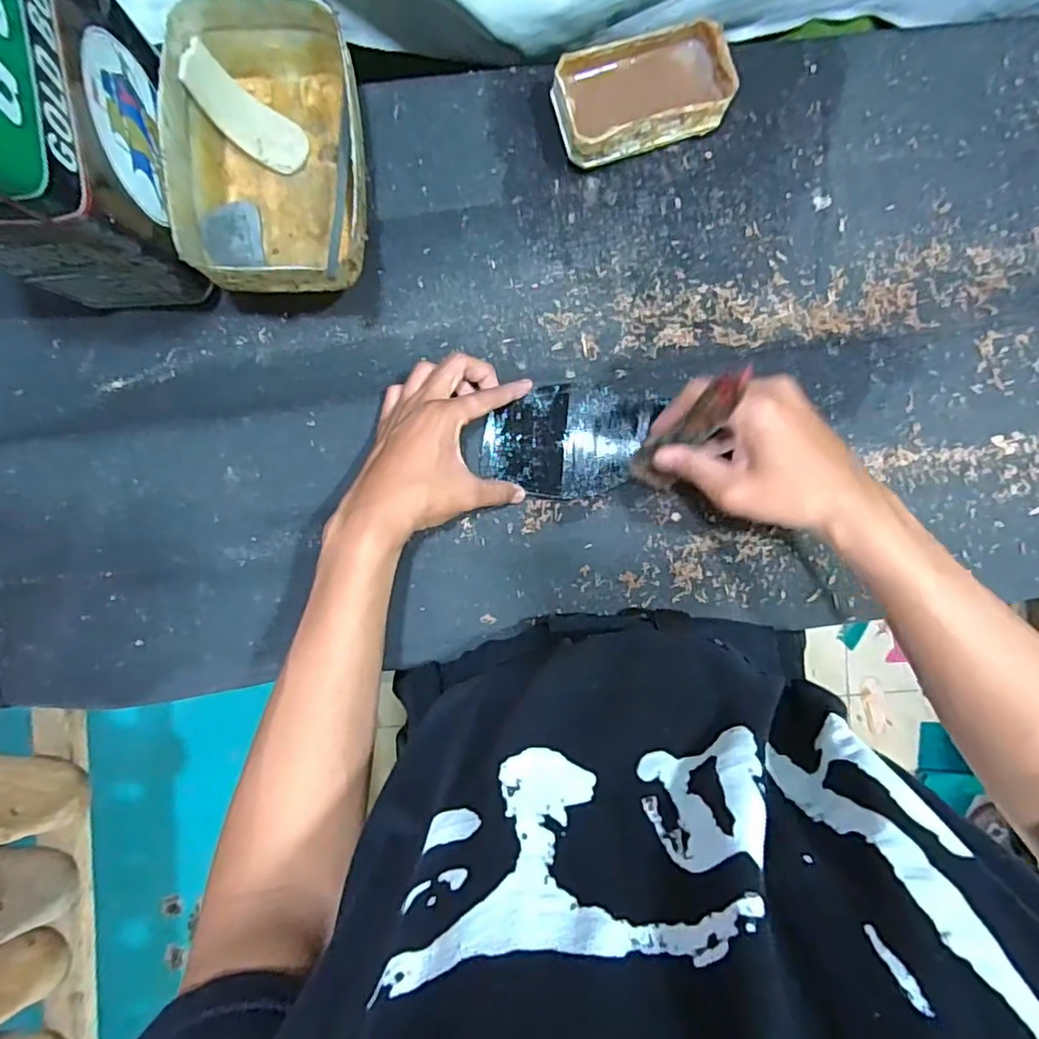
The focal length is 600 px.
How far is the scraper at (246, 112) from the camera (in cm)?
43.6
